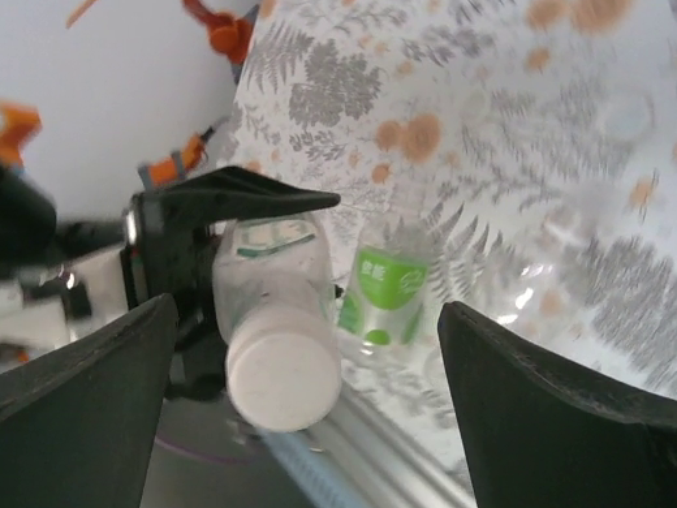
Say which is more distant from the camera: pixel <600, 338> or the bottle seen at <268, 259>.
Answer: pixel <600, 338>
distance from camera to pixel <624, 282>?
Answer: 34.8 centimetres
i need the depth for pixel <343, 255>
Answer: 54.6 centimetres
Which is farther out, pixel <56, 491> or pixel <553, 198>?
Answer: pixel <553, 198>
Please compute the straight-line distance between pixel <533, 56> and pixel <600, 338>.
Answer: 22.1 centimetres
